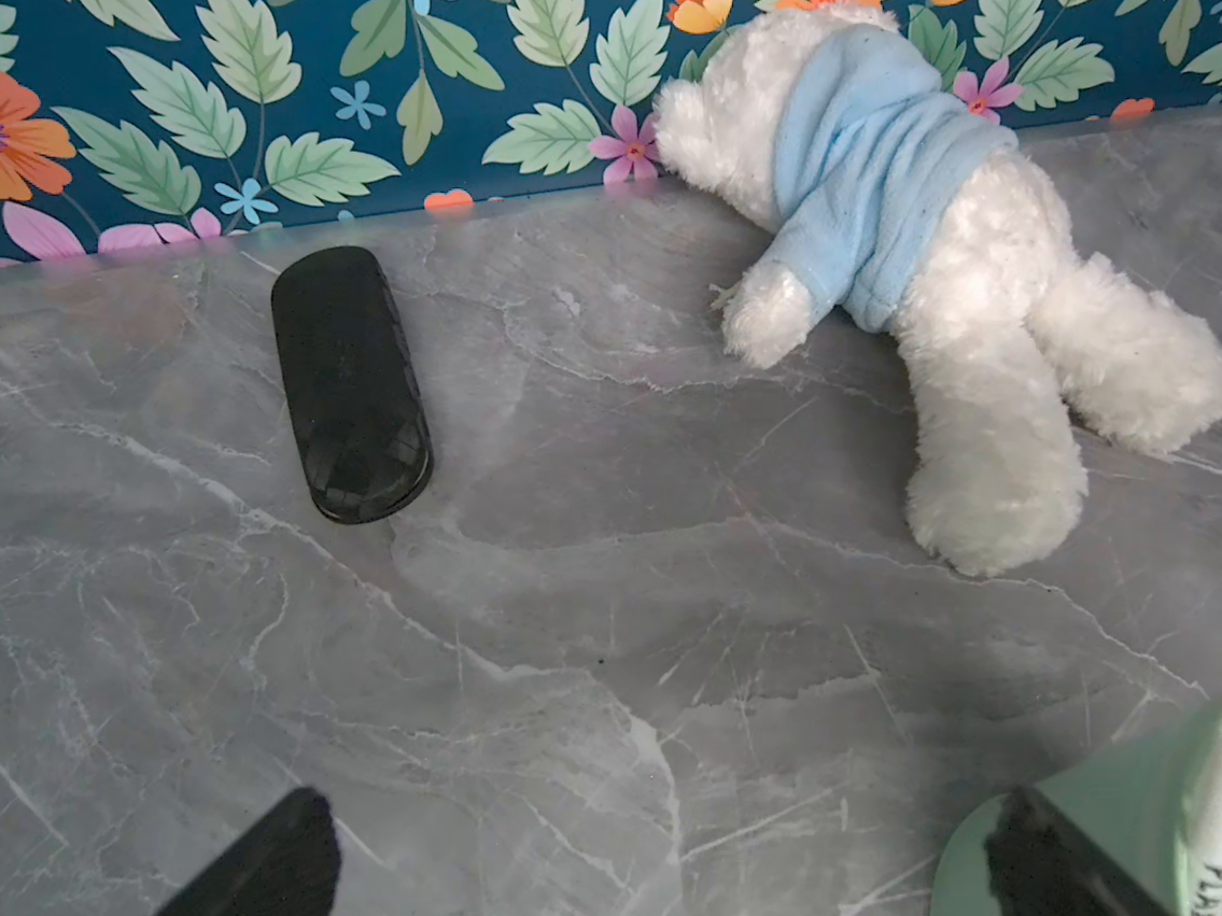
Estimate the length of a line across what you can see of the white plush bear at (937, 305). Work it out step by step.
Actual size ≈ 25.4 cm
Edge pixels: (706, 69), (1077, 448)
Size in pixels = √((1077 − 706)² + (448 − 69)²) = 530 px
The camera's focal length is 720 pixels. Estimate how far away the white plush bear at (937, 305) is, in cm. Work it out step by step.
Distance from the camera = focal length × actual size ÷ size in pixels = 720 × 25.4 ÷ 530 = 34.5 cm
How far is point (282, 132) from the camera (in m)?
0.431
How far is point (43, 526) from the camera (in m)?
0.358
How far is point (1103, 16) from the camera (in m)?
0.466
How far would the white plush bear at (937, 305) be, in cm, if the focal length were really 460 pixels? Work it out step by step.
Distance from the camera = focal length × actual size ÷ size in pixels = 460 × 25.4 ÷ 530 = 22.0 cm
